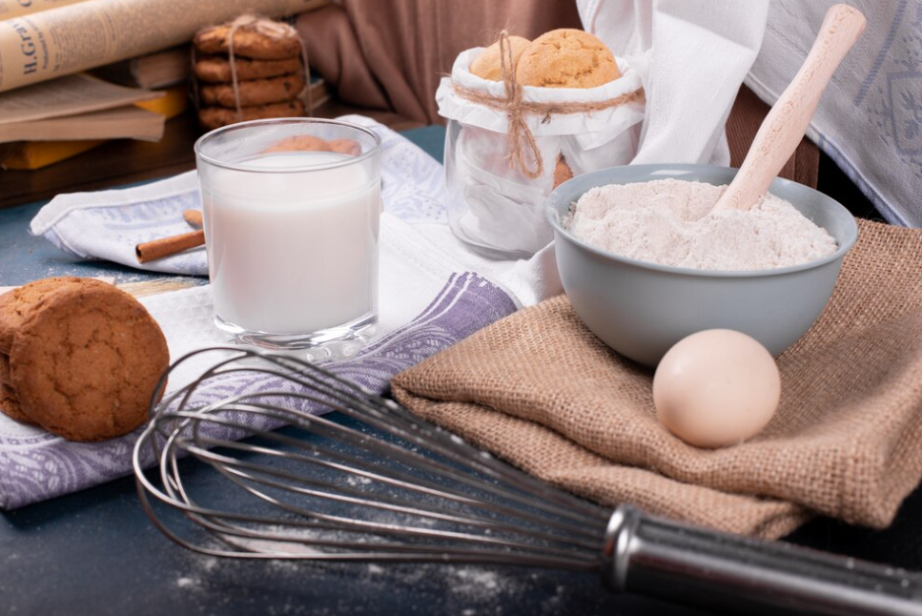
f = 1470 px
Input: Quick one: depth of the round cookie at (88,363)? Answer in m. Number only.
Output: 0.576
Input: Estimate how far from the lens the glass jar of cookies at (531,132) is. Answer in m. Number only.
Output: 0.697
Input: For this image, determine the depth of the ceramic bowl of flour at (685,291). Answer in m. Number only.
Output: 0.584
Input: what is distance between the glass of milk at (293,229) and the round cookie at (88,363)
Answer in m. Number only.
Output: 0.104
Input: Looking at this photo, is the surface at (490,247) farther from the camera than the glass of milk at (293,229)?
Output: Yep.
